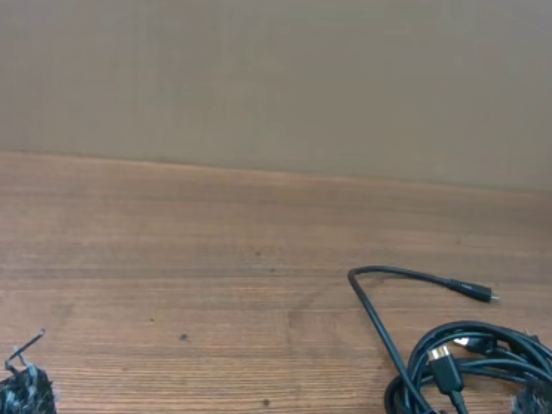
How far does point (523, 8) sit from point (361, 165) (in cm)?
26.7

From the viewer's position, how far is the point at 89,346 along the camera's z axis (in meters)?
0.33

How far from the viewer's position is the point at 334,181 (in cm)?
63.1

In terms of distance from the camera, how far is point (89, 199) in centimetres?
51.0

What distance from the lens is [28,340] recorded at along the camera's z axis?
32.9cm

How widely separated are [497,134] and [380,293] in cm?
34.8

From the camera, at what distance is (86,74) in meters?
0.57

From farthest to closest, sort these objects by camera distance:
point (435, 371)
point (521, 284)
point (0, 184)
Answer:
1. point (0, 184)
2. point (521, 284)
3. point (435, 371)

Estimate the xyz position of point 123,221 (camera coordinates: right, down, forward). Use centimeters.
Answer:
(-15.0, 1.5, 47.9)

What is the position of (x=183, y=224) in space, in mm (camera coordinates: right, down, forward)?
(-93, 18, 490)

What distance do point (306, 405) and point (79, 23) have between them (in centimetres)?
46.7

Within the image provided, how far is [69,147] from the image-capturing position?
23.75 inches

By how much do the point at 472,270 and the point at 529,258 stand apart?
0.283 ft

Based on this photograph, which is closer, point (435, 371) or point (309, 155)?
point (435, 371)

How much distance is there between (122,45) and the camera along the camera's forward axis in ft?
1.82

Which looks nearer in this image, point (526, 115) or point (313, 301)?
point (313, 301)

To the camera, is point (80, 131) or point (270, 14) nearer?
point (270, 14)

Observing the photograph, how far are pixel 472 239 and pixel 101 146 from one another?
457 mm

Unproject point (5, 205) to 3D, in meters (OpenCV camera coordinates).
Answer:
(-0.267, -0.001, 0.481)

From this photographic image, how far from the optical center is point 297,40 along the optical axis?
0.57 m

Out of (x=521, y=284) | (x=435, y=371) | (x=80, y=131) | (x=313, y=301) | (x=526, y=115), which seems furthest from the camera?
(x=526, y=115)

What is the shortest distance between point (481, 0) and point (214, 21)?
31.1 cm

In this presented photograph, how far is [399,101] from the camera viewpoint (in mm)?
613
